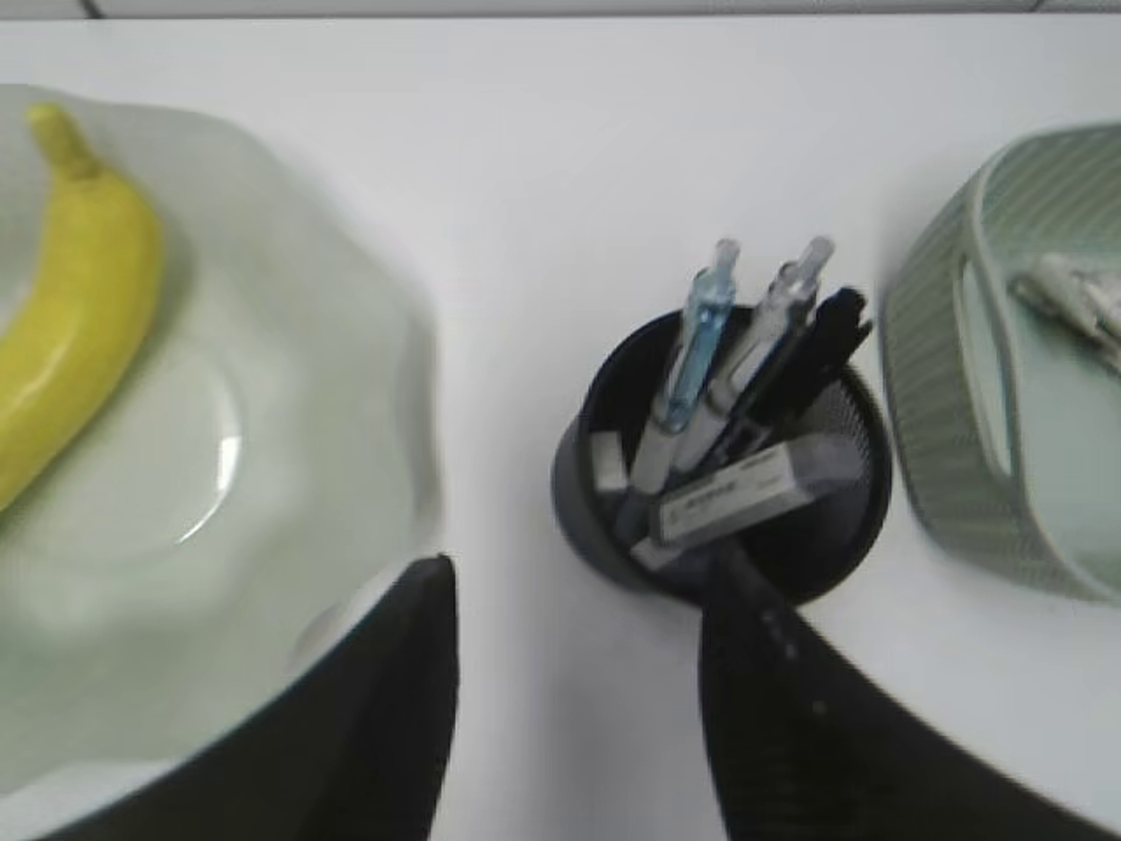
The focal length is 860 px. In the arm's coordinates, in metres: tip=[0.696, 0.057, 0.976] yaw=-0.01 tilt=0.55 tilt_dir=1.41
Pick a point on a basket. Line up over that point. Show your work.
Basket: at (1006, 410)
Spot straight below the gripper: (517, 571)
Error right in the image: about 0.131 m
Error up in the image: about 0.048 m
Image right, in the arm's axes = (cos(yaw), sin(yaw)) = (cos(-0.01), sin(-0.01)) = (1.000, -0.010)
Image up, in the arm's axes = (-sin(yaw), cos(yaw)) = (0.010, 1.000)
Move = error right * image right + error up * image up = 0.131 * (1.000, -0.010) + 0.048 * (0.010, 1.000) = (0.131, 0.047) m
Target = tip + move = (0.696, 0.057) + (0.131, 0.047) = (0.827, 0.104) m
Distance to move = sqrt(0.131^2 + 0.047^2) = 0.139 m
Lined up already (within 0.02 m)? 0.139 >= 0.02, so no
